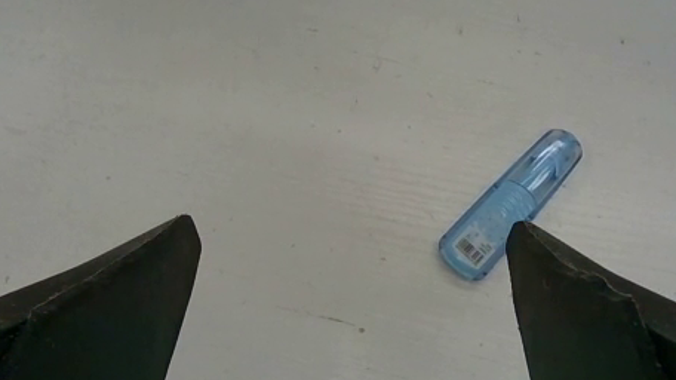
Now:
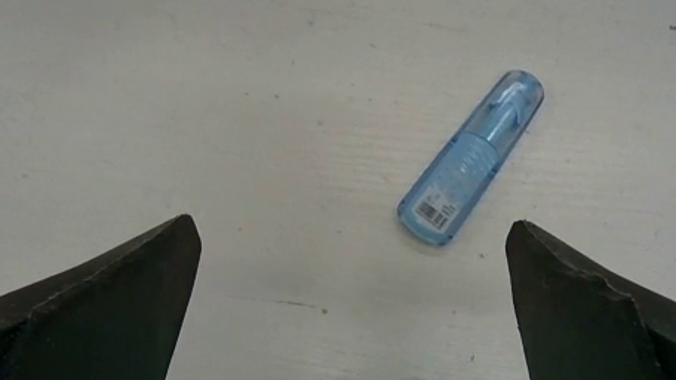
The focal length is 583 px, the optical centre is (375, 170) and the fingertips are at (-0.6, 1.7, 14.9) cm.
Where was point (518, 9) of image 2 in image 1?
[564, 75]
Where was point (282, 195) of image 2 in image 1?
[334, 220]
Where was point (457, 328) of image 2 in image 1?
[483, 360]
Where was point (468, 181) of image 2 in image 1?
[505, 225]
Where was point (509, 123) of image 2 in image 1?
[547, 176]
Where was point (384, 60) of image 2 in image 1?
[439, 108]
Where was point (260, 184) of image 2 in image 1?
[314, 209]
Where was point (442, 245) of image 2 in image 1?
[476, 280]
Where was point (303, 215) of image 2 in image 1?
[351, 241]
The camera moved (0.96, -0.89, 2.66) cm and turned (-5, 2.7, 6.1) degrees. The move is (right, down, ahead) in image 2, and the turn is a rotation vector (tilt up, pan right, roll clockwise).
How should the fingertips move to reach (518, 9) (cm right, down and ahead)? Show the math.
In image 1: (564, 75)
Lens distortion: small
Without the rotation = (564, 75) rotated by (5, -2.7, -6.1) degrees = (524, 5)
Shift in x = 524 - 518 = 6 px, too small to triangulate
Depth ≈ 26.5 cm
Right of the camera = (x - centre x) * depth / focal length = (518 - 375) * 26.5 / 583 = 6.5 cm
Down from the camera = (y - centre y) * depth / focal length = (9 - 170) * 26.5 / 583 = -7.3 cm
Offset = (right, down, depth) - fingertips = (6.5, -7.3, 26.5) - (-0.6, 1.7, 14.9) = (7.1, -9.0, 11.6) cm
Between the fingers? no
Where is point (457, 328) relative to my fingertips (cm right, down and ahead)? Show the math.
In image 1: (483, 360)
Lens distortion: small
Without the rotation = (483, 360) rotated by (5, -2.7, -6.1) degrees = (469, 293)
Shift in y = 293 - 328 = -35 px
Pixels from centre = 293 - 170 = 123 px
Depth = (focal length * move down - pixels from centre * move ahead) / shift = (583 * (-0.89) - 123 * 2.66) / (-35) = (-518.87 - 327.18) / (-35) = -846.05 / (-35) = 24.2 cm
Right of the camera = (x - centre x) * depth / focal length = (457 - 375) * 24.2 / 583 = 3.4 cm
Down from the camera = (y - centre y) * depth / focal length = (328 - 170) * 24.2 / 583 = 6.6 cm
Offset = (right, down, depth) - fingertips = (3.4, 6.6, 24.2) - (-0.6, 1.7, 14.9) = (4.0, 4.9, 9.3) cm
Between the fingers? no
